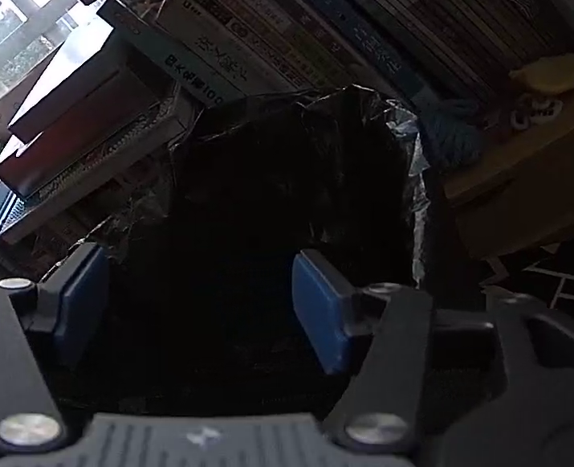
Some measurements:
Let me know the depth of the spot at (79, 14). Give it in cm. It's about 56.9 cm away.
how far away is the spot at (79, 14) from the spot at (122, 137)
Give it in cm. Best guess: 26.7 cm.
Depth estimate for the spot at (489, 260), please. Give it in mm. About 429 mm.
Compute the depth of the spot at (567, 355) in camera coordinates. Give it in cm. Around 8.3 cm.
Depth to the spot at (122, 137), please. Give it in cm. The spot at (122, 137) sits about 38.6 cm away.
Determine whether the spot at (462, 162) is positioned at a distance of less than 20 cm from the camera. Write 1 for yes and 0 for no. 0
